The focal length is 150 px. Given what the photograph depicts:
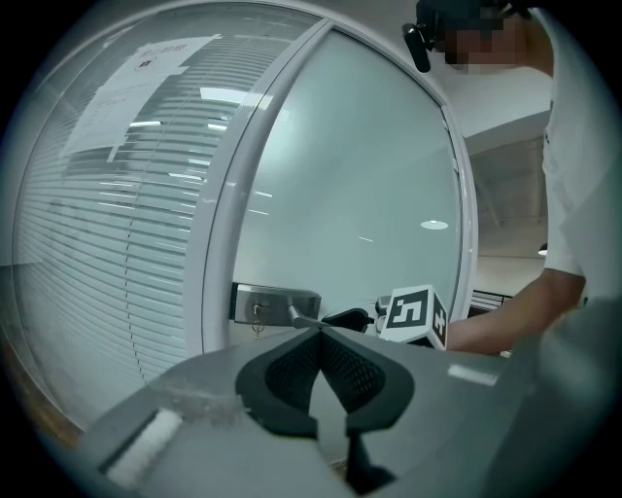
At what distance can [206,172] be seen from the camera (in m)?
0.178

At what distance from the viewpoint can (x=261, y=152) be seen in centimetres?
24.0

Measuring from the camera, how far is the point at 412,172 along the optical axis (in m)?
0.412

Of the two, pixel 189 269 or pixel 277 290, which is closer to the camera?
pixel 189 269

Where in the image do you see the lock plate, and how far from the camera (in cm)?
(274, 303), 26.1 cm

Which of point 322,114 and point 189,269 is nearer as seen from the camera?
point 189,269

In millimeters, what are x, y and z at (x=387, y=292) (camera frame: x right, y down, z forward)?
(208, 118, 379)

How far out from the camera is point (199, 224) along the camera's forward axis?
0.179 meters

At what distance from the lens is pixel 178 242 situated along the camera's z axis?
0.561ft

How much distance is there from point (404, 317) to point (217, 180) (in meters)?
0.314

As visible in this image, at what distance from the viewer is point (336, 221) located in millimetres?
312

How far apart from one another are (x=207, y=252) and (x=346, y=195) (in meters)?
0.294

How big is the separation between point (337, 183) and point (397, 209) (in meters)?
0.206

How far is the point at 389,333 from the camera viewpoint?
14.8 cm

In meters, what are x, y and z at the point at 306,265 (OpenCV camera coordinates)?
(-0.014, 0.029, 0.293)

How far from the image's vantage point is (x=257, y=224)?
0.256m

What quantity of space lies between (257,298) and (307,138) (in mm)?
348

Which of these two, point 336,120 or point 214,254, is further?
point 336,120
